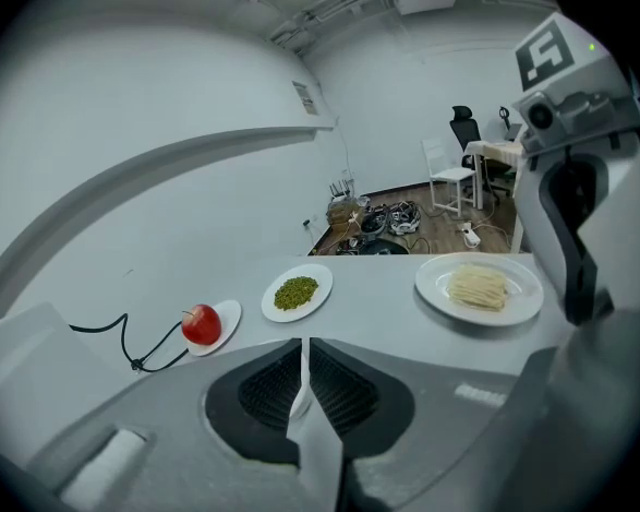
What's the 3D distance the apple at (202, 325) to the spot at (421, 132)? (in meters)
3.37 m.
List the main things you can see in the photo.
There are three white plates holding a red fruit, small green pieces and pale noodle-like strands, with a gripper in front and chairs and cables in the background.
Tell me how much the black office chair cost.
Can't tell from the photo.
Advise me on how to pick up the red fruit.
Grip it gently around its sides, with just enough force to keep it from rolling or bruising.
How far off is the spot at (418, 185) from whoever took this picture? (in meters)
2.58 m.
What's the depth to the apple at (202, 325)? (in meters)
0.25 m.
